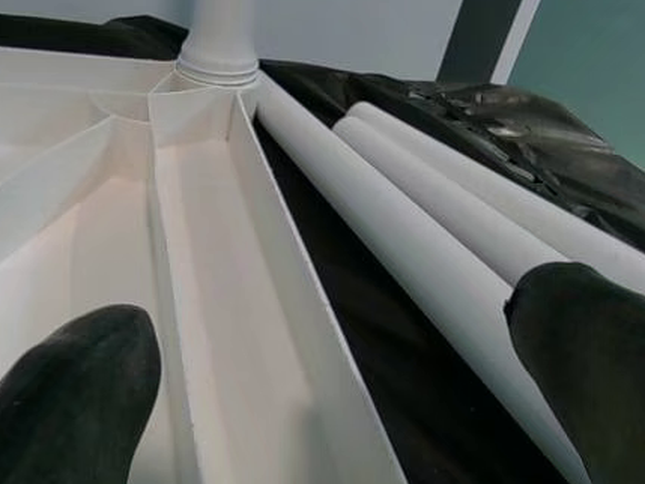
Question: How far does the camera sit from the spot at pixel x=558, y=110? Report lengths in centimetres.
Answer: Close to 70.6 centimetres.

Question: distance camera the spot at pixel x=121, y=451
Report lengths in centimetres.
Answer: 8.2 centimetres.

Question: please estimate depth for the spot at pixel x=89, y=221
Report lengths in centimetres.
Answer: Looks like 26.5 centimetres.

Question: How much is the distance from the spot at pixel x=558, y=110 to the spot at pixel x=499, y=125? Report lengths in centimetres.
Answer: About 13.5 centimetres apart.

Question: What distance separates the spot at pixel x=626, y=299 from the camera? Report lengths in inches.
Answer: The spot at pixel x=626, y=299 sits about 3.4 inches away.

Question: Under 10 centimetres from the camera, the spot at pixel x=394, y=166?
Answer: no

